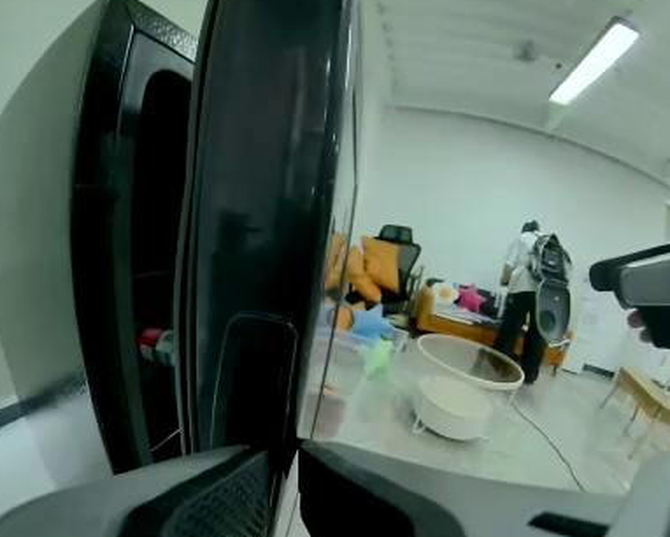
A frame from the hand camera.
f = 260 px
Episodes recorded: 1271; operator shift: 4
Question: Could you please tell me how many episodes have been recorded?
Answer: 1271 episodes have been recorded.

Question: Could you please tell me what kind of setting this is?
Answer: An indoor room with white walls

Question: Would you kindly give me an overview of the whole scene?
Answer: A glossy black appliance or cabinet-like object with an opening fills the left side of the view, close to the camera. Beyond it is a white-walled room with a person standing with their back turned, a round table, an office chair and colourful cushions. A long ceiling light is on overhead.

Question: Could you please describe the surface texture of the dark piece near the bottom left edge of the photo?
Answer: It has a fine, grid-like ridged texture.

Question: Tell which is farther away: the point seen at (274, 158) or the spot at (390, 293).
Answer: The spot at (390, 293).

